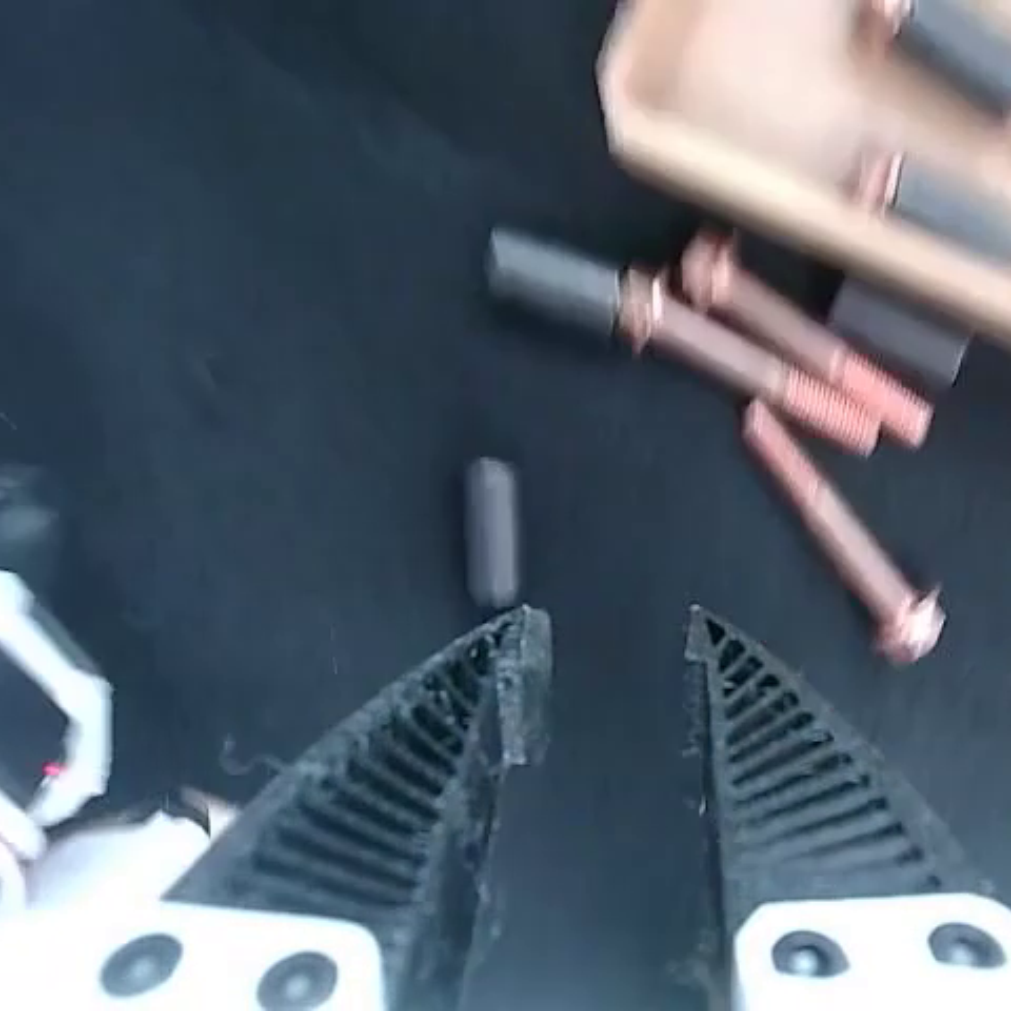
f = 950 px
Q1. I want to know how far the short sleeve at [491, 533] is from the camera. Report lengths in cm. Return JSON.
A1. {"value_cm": 26.2}

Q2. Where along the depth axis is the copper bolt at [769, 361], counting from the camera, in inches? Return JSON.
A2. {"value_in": 9.7}

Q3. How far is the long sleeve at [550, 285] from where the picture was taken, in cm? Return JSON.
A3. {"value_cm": 24.4}

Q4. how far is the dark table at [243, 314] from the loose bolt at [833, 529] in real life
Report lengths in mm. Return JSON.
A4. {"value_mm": 175}

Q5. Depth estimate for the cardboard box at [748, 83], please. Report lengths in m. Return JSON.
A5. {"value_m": 0.245}

